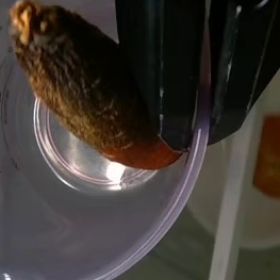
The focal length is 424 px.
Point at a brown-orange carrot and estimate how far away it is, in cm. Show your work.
Pixel: (80, 81)
Edge pixels: (35, 0), (133, 167)
Size in pixels = √((133 - 35)² + (167 - 0)²) = 194 px
Real size ≈ 4.2 cm
Distance from the camera = focal length · real size / size in pixels = 424 · 4.2 / 194 = 9.2 cm
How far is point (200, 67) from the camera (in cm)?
7.5
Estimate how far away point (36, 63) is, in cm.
8.3
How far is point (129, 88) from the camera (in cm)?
8.5
